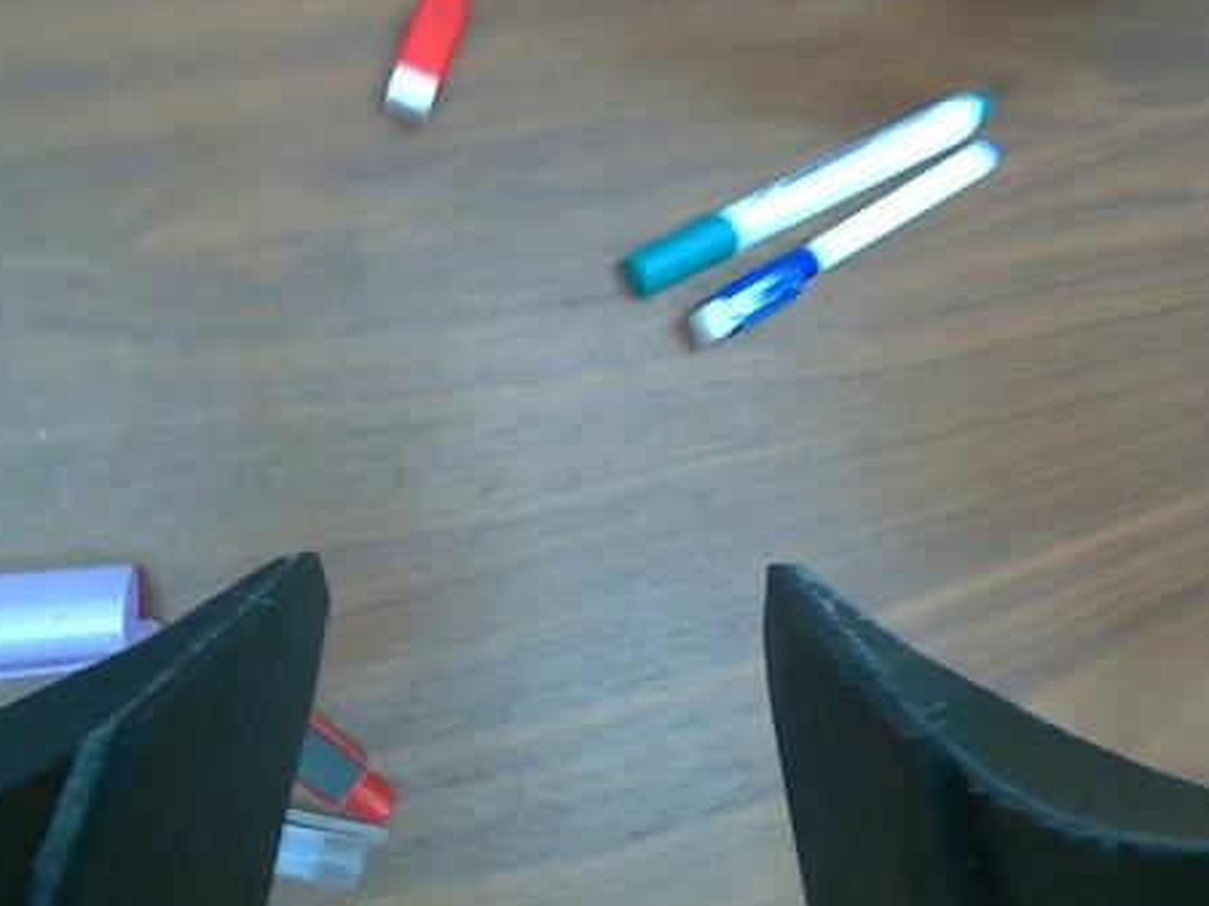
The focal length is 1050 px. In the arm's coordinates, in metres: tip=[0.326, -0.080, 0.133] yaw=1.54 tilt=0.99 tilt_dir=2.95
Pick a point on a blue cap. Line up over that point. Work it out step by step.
Blue cap: at (757, 296)
Going straight down, the gripper lands at: (444, 568)
Error right in the image ≈ 0.079 m
Error up in the image ≈ 0.071 m
Image right, in the arm's axes = (cos(yaw), sin(yaw)) = (cos(1.54), sin(1.54)) = (0.031, 1.000)
Image up, in the arm's axes = (-sin(yaw), cos(yaw)) = (-1.000, 0.031)
Move = error right * image right + error up * image up = 0.079 * (0.031, 1.000) + 0.071 * (-1.000, 0.031) = (-0.069, 0.081) m
Target = tip + move = (0.326, -0.080) + (-0.069, 0.081) = (0.257, 0.001) m
Length of the move = sqrt((-0.069)^2 + 0.081^2) = 0.106 m
Lined up before moving (within 0.02 m)? 0.106 >= 0.02, so no
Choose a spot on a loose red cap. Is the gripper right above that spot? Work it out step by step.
Loose red cap: at (373, 800)
Going straight down, the gripper lands at: (444, 568)
Error right in the image ≈ -0.016 m
Error up in the image ≈ -0.055 m
Image right, in the arm's axes = (cos(yaw), sin(yaw)) = (cos(1.54), sin(1.54)) = (0.031, 1.000)
Image up, in the arm's axes = (-sin(yaw), cos(yaw)) = (-1.000, 0.031)
Move = error right * image right + error up * image up = -0.016 * (0.031, 1.000) + (-0.055) * (-1.000, 0.031) = (0.055, -0.018) m
Target = tip + move = (0.326, -0.080) + (0.055, -0.018) = (0.381, -0.098) m
Length of the move = sqrt(0.055^2 + (-0.018)^2) = 0.058 m
Lined up (within 0.02 m)? 0.058 >= 0.02, so no
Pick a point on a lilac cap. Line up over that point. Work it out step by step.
Lilac cap: at (36, 620)
Going straight down, the gripper lands at: (444, 568)
Error right in the image ≈ -0.088 m
Error up in the image ≈ -0.011 m
Image right, in the arm's axes = (cos(yaw), sin(yaw)) = (cos(1.54), sin(1.54)) = (0.031, 1.000)
Image up, in the arm's axes = (-sin(yaw), cos(yaw)) = (-1.000, 0.031)
Move = error right * image right + error up * image up = -0.088 * (0.031, 1.000) + (-0.011) * (-1.000, 0.031) = (0.008, -0.088) m
Target = tip + move = (0.326, -0.080) + (0.008, -0.088) = (0.334, -0.168) m
Length of the move = sqrt(0.008^2 + (-0.088)^2) = 0.088 m
Lined up before moving (within 0.02 m)? 0.088 >= 0.02, so no
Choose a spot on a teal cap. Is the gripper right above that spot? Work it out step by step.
Teal cap: at (676, 258)
Going straight down, the gripper lands at: (444, 568)
Error right in the image ≈ 0.057 m
Error up in the image ≈ 0.080 m
Image right, in the arm's axes = (cos(yaw), sin(yaw)) = (cos(1.54), sin(1.54)) = (0.031, 1.000)
Image up, in the arm's axes = (-sin(yaw), cos(yaw)) = (-1.000, 0.031)
Move = error right * image right + error up * image up = 0.057 * (0.031, 1.000) + 0.080 * (-1.000, 0.031) = (-0.078, 0.059) m
Target = tip + move = (0.326, -0.080) + (-0.078, 0.059) = (0.248, -0.021) m
Length of the move = sqrt((-0.078)^2 + 0.059^2) = 0.098 m
Lined up (within 0.02 m)? 0.098 >= 0.02, so no
